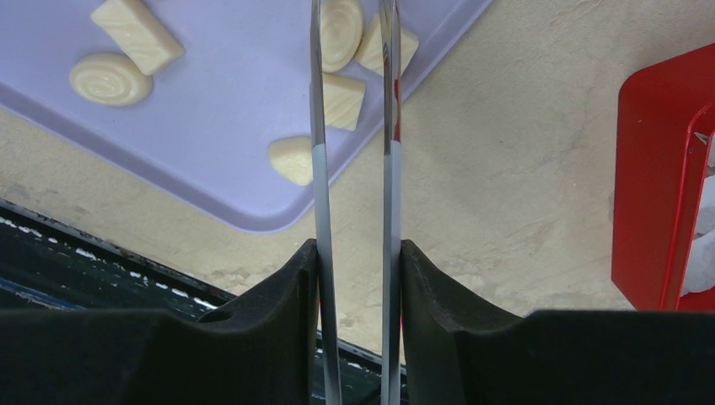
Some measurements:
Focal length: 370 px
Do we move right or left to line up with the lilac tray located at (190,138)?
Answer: left
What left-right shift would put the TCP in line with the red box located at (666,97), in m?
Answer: right 0.162
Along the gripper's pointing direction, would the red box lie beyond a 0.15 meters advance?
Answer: no
